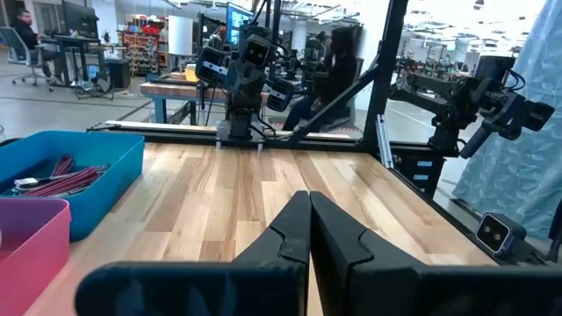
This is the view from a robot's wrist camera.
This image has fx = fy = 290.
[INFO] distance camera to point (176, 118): 2.05 m.
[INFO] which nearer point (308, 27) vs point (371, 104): Point (371, 104).
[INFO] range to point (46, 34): 4.35 m.
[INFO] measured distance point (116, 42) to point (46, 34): 0.98 m.
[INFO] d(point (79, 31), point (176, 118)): 3.75 m.
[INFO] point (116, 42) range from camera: 4.58 m.
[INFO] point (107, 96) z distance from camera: 4.53 m.
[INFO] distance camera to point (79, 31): 4.37 m.
